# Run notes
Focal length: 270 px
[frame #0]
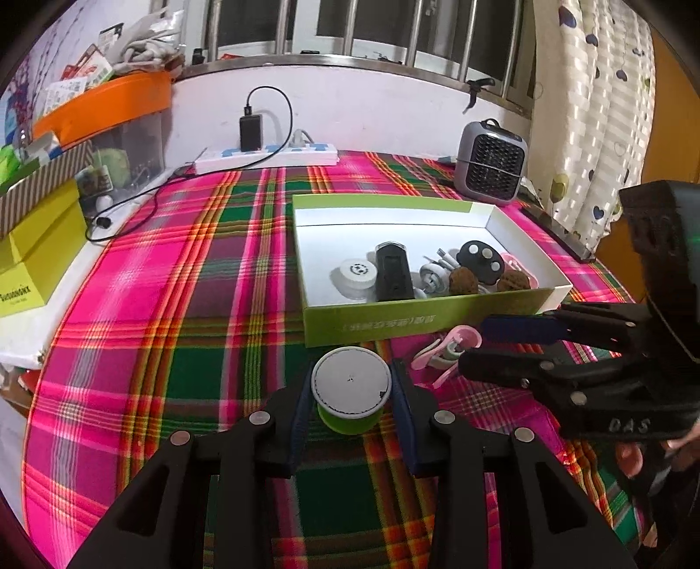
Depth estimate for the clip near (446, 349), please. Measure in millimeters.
157 mm
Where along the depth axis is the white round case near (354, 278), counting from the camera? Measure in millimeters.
185 mm
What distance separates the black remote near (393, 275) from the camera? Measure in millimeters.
187 mm
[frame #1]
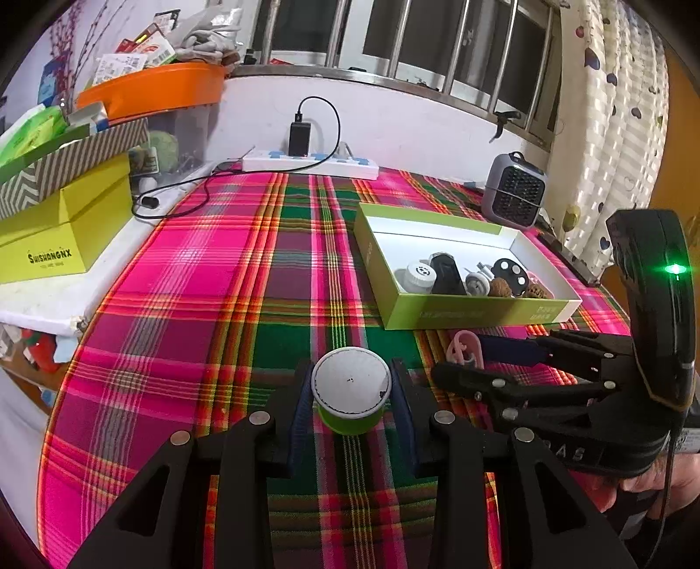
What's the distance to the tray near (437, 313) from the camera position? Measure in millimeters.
188 mm
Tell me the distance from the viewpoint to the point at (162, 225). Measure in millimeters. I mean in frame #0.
255 mm
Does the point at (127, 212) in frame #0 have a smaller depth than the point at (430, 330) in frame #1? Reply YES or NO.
NO
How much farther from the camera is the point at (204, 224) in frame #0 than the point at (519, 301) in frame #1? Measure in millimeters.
63 mm
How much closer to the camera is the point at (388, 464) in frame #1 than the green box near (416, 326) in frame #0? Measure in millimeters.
46 mm
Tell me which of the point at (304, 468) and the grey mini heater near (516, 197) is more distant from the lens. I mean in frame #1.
the grey mini heater near (516, 197)
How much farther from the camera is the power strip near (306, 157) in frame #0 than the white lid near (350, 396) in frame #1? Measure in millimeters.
311 mm
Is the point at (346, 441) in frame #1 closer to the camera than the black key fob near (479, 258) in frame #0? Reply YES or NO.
YES
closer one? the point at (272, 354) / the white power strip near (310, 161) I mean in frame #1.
the point at (272, 354)
